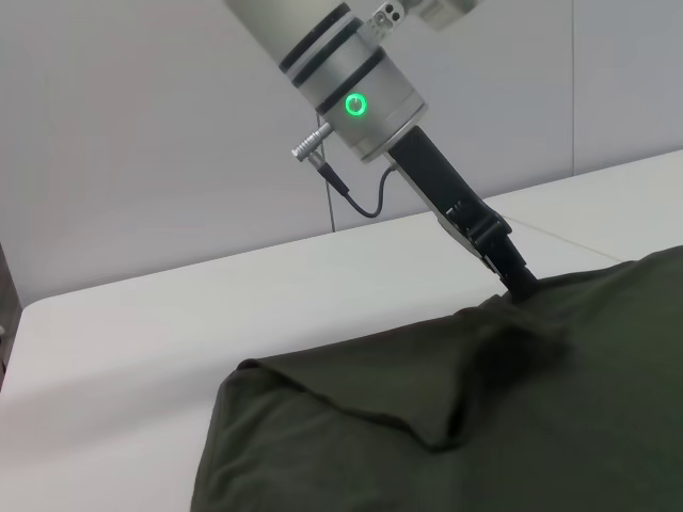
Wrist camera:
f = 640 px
For this image, determine the depth of the surface at (320, 440). Use metres. 0.425 m
What is the distance between the camera and the surface at (136, 490)? Use metres. 0.419 m
Next: depth of the surface at (402, 40) minus depth of the surface at (460, 362). Use metres. 0.344 m
Which of the surface at (156, 238) and the surface at (581, 175) is at the front, depth-wise? the surface at (156, 238)
